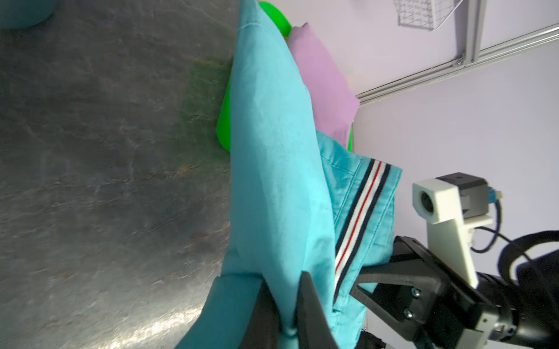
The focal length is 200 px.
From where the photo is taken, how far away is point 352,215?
0.555 feet

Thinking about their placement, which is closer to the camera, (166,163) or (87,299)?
(87,299)

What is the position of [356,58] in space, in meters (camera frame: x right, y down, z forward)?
(0.249, -0.352, 0.643)

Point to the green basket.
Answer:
(224, 130)

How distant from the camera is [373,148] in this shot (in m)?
0.80

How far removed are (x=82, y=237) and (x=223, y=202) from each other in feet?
0.57

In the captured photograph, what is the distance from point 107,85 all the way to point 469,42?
825mm

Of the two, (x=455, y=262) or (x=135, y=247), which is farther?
(x=135, y=247)

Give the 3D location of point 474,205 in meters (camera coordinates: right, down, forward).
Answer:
(0.153, 0.024, 0.154)

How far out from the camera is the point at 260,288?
0.07m

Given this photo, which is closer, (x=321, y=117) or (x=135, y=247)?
(x=135, y=247)

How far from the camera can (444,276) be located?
0.16 meters

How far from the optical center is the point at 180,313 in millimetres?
271

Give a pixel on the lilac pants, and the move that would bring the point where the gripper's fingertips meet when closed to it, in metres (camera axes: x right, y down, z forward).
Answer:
(320,76), offset (0.079, -0.227, 0.289)

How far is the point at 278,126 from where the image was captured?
3.76 inches

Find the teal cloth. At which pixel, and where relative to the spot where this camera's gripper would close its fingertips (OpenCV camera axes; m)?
(272, 150), offset (-0.004, -0.060, -0.006)

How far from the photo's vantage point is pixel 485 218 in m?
0.15

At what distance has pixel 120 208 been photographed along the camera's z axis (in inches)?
9.18

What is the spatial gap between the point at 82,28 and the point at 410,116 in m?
0.87

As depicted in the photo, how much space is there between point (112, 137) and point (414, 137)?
2.760 feet
